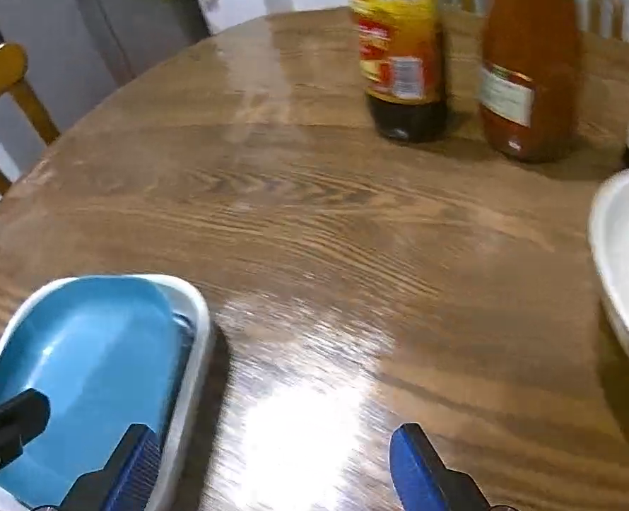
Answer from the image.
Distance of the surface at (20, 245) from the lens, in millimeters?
Roughly 332 millimeters.

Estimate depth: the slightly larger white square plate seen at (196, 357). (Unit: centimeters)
Roughly 19.1 centimeters.

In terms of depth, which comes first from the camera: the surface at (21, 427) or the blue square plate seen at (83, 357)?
The surface at (21, 427).

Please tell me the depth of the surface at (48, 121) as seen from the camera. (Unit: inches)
Roughly 24.1 inches.

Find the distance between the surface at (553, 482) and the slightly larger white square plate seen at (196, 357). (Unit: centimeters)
Roughly 17.3 centimeters.

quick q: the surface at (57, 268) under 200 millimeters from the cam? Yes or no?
No.

